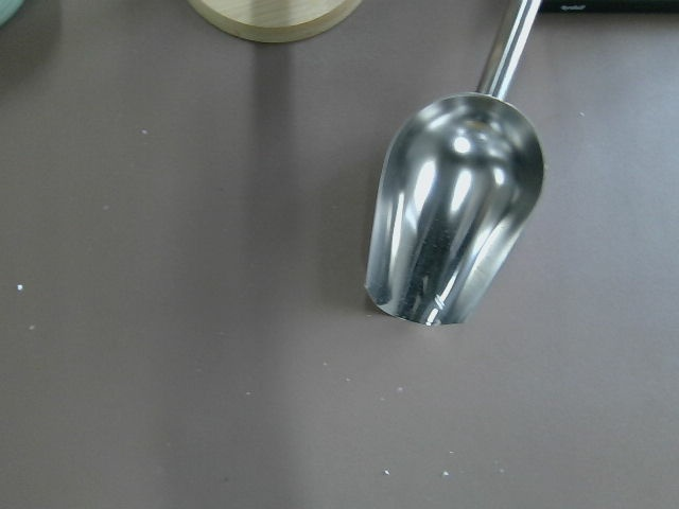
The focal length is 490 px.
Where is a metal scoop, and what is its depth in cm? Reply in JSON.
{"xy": [460, 182], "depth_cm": 31.0}
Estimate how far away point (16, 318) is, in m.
0.325
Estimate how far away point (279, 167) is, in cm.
33.4
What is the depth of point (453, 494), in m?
0.329
